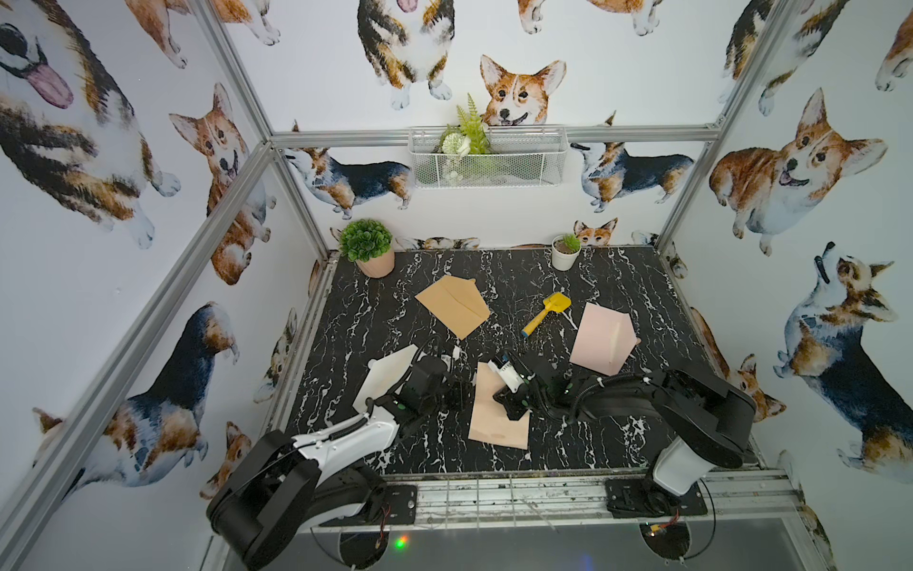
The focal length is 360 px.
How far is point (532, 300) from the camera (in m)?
1.101
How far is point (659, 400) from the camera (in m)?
0.484
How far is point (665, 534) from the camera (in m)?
0.753
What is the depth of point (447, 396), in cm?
75.6
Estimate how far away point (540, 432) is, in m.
0.853
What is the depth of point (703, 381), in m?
0.495
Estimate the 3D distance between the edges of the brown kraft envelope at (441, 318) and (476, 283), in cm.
15.5
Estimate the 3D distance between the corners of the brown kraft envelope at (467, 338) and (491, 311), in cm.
10.7
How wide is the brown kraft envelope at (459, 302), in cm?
21.0
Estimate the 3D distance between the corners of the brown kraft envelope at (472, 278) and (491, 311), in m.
0.126
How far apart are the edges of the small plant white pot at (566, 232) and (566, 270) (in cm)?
12.6
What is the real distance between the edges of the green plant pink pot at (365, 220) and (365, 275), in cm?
17.8
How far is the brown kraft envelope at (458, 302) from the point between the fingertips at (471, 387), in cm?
29.8
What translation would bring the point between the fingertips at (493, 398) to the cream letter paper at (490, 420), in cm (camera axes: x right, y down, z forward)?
-0.8, 5.0, -1.5
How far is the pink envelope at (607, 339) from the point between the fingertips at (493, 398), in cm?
37.0
